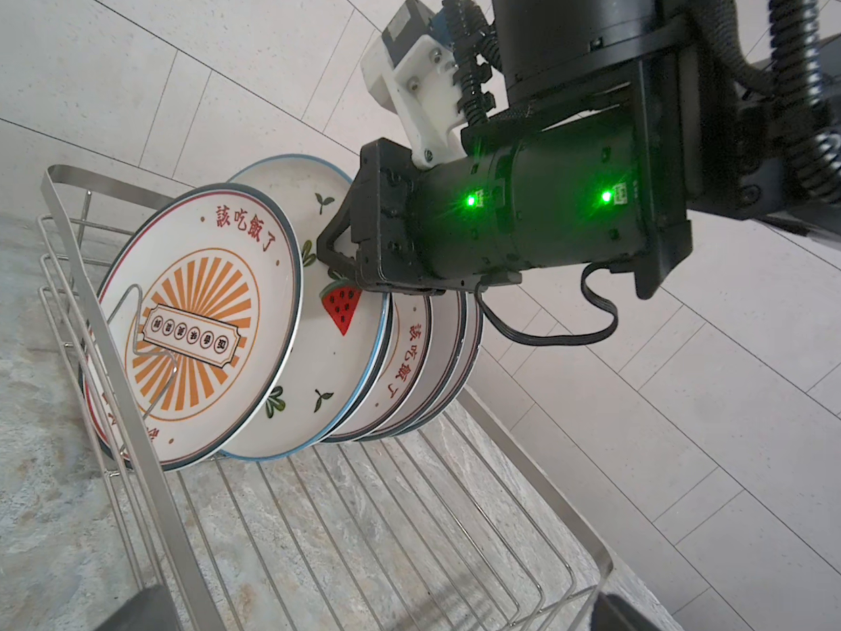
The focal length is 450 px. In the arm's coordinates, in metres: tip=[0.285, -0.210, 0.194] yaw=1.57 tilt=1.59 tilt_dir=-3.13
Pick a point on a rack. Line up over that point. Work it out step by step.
Rack: at (382, 579)
Spot straight below the gripper: below the image
Gap right in the image ≈ 0.120 m
Gap up in the image ≈ 0.189 m
Image right, in the arm's axes = (cos(yaw), sin(yaw)) = (cos(1.57), sin(1.57)) = (0.001, 1.000)
Image up, in the arm's axes = (-sin(yaw), cos(yaw)) = (-1.000, 0.001)
Move = gap right * image right + gap up * image up = 0.120 * (0.001, 1.000) + 0.189 * (-1.000, 0.001) = (-0.189, 0.120) m
Goal = tip + move = (0.285, -0.210) + (-0.189, 0.120) = (0.096, -0.090) m
Length of the move = sqrt((-0.189)^2 + 0.120^2) = 0.224 m
Lined up before the move (within 0.02 m)? 0.224 >= 0.02, so no
